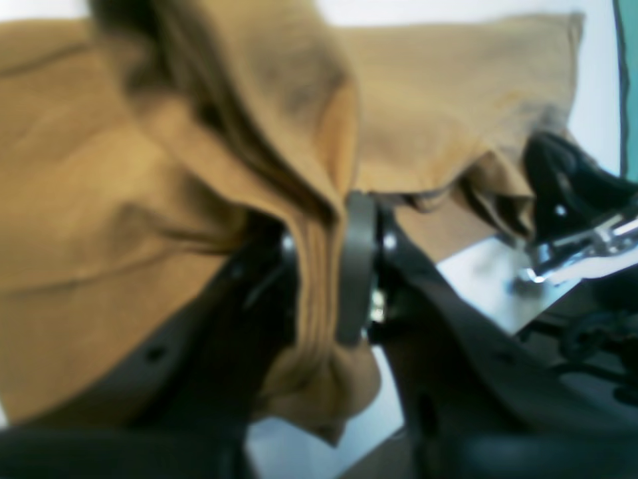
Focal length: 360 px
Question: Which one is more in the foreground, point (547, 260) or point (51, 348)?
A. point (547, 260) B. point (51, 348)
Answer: B

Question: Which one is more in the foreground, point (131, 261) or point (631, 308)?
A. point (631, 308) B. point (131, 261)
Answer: B

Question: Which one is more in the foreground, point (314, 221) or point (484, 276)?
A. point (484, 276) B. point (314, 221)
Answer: B

